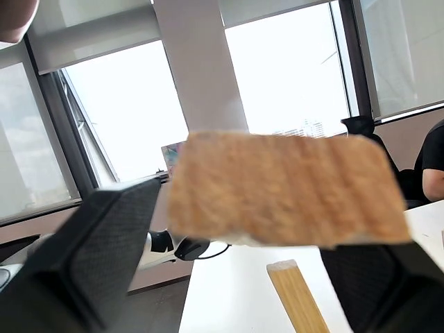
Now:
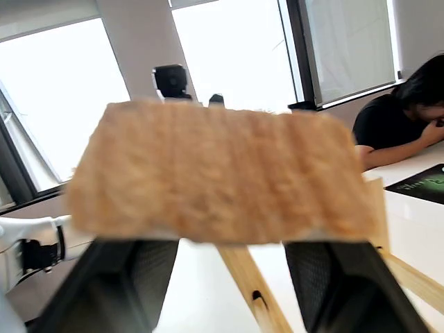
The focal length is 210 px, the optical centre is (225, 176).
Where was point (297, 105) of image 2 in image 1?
[350, 120]
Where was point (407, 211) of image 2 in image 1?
out of view
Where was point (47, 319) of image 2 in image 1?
on the gripper
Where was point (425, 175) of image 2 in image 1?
out of view
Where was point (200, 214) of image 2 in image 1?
moved
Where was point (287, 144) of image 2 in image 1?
moved
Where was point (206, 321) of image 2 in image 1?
out of view
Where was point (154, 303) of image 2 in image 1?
on the gripper
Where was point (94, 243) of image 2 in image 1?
on the gripper
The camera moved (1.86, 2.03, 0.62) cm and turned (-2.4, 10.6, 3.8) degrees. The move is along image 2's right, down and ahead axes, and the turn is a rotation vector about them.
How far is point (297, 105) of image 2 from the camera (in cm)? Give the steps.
In image 1: (350, 120)
Lens distortion: small
Without the rotation = (350, 120) rotated by (2.4, -10.6, -3.8) degrees = (299, 109)
Disparity in y = 109 - 105 = 4 px, too small to triangulate
Depth ≈ 141.6 cm
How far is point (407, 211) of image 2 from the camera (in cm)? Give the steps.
In image 1: out of view, so can't triangulate
Depth ≈ 55.5 cm
